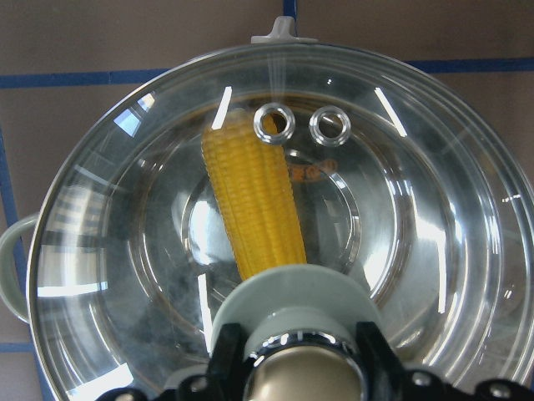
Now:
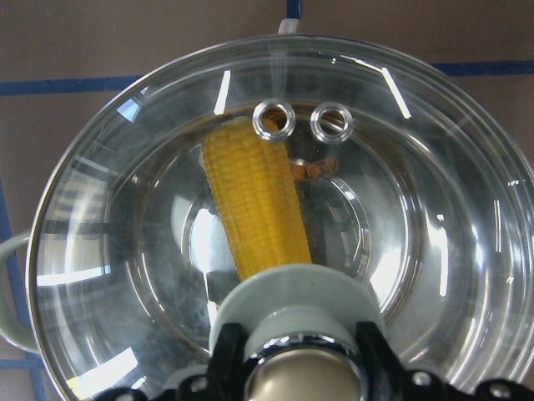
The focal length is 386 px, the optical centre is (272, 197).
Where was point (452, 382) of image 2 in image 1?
[435, 359]
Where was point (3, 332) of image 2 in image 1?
[13, 309]
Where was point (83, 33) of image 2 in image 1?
[89, 29]
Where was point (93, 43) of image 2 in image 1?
[98, 38]
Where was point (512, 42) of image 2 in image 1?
[499, 40]
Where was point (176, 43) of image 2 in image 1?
[177, 39]
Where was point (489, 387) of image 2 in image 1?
on the gripper
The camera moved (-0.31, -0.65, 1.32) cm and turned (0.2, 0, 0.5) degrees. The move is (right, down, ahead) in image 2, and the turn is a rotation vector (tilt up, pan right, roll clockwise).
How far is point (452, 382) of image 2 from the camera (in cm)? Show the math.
In image 1: (435, 359)
Lens distortion: small
Corrected for the turn = (435, 359) rotated by (-0.2, 0, -0.5) degrees = (437, 359)
Disparity in y = 359 − 382 = -23 px
Pixels from centre = 359 − 197 = 162 px
Depth = (focal length × move down − pixels from centre × move ahead) / disparity = (386 × (-0.65) − 162 × 1.32) / (-23) = (-250.9 − 213.84) / (-23) = -464.74 / (-23) = 20.2 cm
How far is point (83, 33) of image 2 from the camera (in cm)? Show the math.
In image 1: (89, 29)
Lens distortion: small
Corrected for the turn = (89, 29) rotated by (-0.2, 0, -0.5) degrees = (88, 32)
Disparity in x = 88 − 83 = 5 px, too small to triangulate
Estimated depth ≈ 27.8 cm
